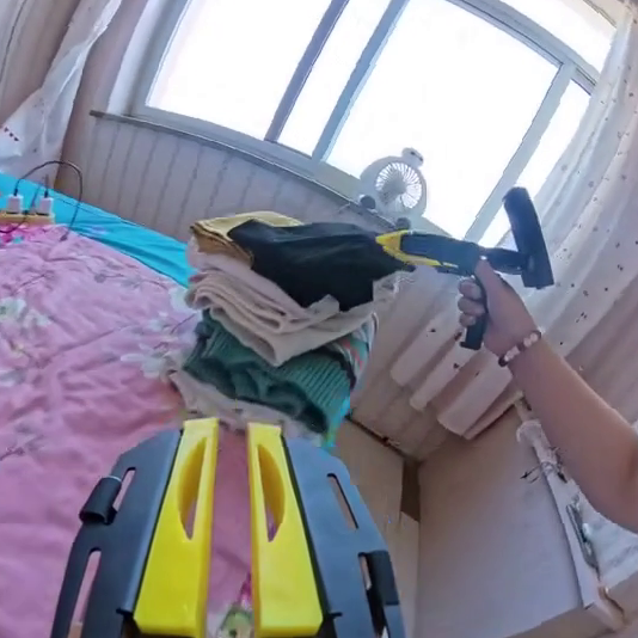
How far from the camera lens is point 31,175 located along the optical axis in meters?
1.30

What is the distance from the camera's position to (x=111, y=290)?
2.089 feet

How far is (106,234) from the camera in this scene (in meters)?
0.86

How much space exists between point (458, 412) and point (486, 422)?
0.14 m

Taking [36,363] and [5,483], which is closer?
[5,483]

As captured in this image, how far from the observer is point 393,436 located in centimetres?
174.8

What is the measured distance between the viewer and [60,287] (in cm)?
55.9

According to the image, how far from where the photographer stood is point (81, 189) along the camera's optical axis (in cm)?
158.5

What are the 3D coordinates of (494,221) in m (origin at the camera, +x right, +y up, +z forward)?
(0.818, 0.486, 1.508)

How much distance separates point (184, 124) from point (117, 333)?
1541mm

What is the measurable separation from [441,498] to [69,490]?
5.041 feet

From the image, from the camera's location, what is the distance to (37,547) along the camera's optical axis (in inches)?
7.38

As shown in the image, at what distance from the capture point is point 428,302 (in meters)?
1.51

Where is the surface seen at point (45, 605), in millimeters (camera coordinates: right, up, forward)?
(-232, -237, 149)

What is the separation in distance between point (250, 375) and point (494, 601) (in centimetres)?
102.2

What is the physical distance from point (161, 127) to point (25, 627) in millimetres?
1898

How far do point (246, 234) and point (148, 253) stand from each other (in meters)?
0.50

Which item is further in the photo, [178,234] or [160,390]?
[178,234]

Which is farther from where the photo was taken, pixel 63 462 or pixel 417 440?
pixel 417 440

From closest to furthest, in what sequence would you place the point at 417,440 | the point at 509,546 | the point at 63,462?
1. the point at 63,462
2. the point at 509,546
3. the point at 417,440

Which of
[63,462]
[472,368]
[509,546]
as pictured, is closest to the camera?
[63,462]

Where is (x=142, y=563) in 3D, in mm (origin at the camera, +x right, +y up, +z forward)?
(-37, -51, 52)

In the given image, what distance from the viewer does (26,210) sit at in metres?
0.77
